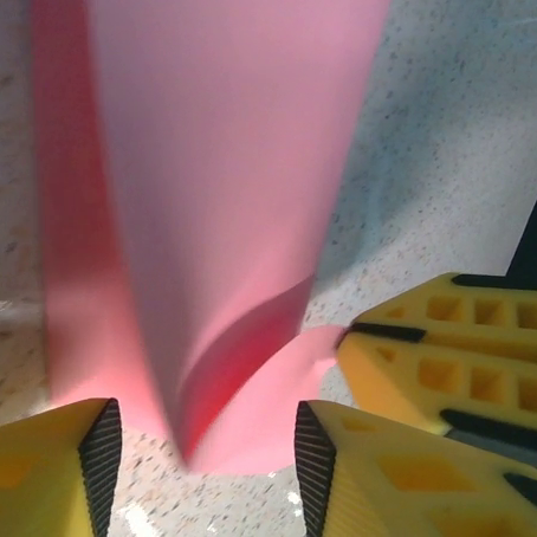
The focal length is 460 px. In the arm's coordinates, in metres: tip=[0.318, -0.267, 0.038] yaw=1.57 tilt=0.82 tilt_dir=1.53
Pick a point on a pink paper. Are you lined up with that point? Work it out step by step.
Pink paper: at (228, 75)
Going straight down, the gripper lands at: (124, 358)
Gap right in the image ≈ 0.033 m
Gap up in the image ≈ 0.060 m
Image right, in the arm's axes = (cos(yaw), sin(yaw)) = (cos(1.57), sin(1.57)) = (0.001, 1.000)
Image up, in the arm's axes = (-sin(yaw), cos(yaw)) = (-1.000, 0.001)
Move = gap right × image right + gap up × image up = 0.033 × (0.001, 1.000) + 0.060 × (-1.000, 0.001) = (-0.060, 0.033) m
New position = tip + move = (0.318, -0.267) + (-0.060, 0.033) = (0.258, -0.234) m
Distance to move = √((-0.060)² + 0.033²) = 0.068 m
Lined up (within 0.02 m)? 0.068 ≥ 0.02, so no
